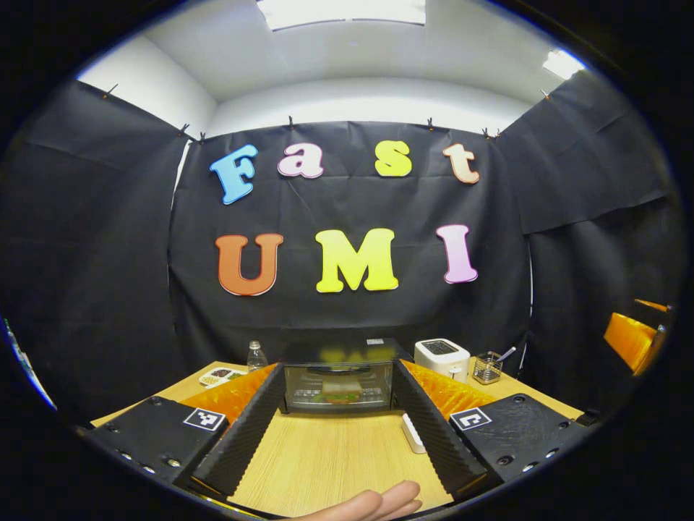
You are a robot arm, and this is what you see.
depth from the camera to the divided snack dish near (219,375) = 23.9 in
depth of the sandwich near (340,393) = 18.0 in
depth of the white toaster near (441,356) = 20.4 in
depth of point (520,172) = 34.5 in
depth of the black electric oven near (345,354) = 20.0 in
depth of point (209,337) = 32.9 in
